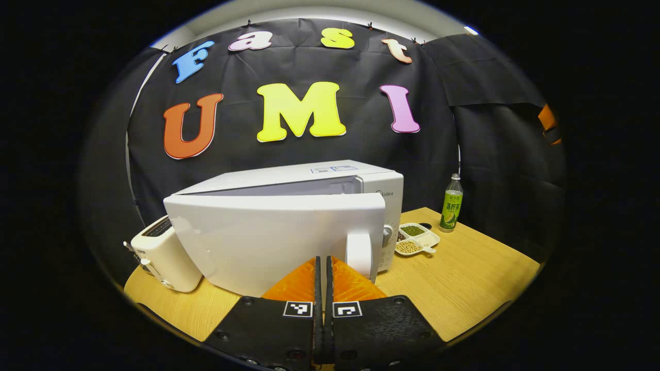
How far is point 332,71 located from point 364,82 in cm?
15.4

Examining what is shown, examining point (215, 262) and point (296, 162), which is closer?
point (215, 262)

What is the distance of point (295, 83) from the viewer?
0.54 meters

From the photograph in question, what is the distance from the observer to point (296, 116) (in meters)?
0.56

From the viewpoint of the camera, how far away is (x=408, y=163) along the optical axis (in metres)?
0.67

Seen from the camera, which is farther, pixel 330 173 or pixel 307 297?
pixel 330 173

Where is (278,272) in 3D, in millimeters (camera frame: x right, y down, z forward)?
(-60, 116, 167)

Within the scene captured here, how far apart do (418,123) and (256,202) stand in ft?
2.62

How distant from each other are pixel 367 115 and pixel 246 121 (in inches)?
19.07

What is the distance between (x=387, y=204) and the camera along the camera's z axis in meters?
0.23

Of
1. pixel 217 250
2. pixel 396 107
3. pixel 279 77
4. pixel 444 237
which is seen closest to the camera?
pixel 217 250

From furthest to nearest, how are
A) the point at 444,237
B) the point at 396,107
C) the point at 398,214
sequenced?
the point at 396,107, the point at 444,237, the point at 398,214

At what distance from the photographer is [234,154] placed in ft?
1.71

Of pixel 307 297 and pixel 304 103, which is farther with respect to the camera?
pixel 304 103

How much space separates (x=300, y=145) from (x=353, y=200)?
19.73 inches

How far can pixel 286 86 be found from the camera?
1.731 feet

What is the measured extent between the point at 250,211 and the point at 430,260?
38.8 centimetres

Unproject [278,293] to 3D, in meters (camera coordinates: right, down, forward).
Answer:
(-0.031, 0.074, 0.079)

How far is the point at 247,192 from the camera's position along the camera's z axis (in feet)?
0.68

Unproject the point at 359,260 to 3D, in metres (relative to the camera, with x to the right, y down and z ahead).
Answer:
(0.024, 0.066, 0.119)

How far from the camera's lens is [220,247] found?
161 millimetres

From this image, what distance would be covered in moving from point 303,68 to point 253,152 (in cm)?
46.8

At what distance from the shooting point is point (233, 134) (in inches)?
19.93
